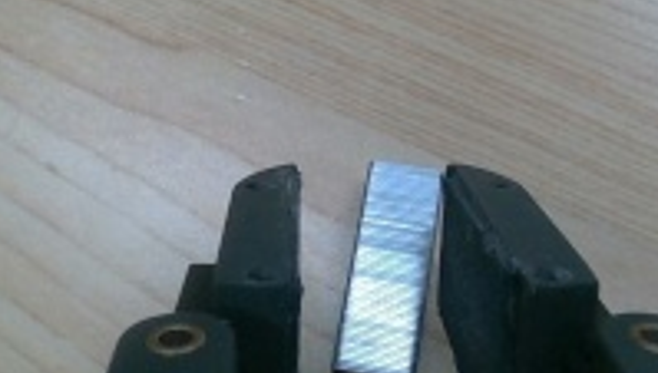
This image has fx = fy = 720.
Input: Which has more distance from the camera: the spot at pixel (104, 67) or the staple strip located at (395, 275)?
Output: The spot at pixel (104, 67)
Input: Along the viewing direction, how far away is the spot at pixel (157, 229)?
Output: 0.127 m
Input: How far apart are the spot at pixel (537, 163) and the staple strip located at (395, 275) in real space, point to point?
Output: 0.037 m
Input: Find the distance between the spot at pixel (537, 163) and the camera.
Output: 0.130 m
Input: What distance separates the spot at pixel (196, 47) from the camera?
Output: 0.144 m
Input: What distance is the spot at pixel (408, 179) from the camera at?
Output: 0.118 m
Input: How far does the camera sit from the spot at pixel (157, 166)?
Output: 0.132 m
